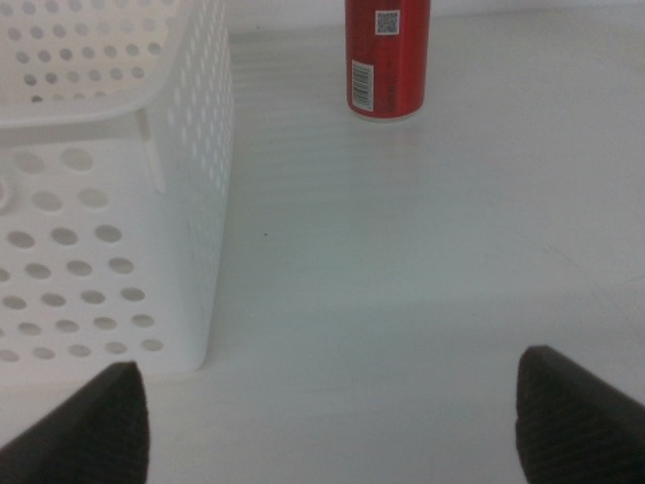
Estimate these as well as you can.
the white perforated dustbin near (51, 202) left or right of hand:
left
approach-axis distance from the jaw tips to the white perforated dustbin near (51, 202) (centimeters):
9
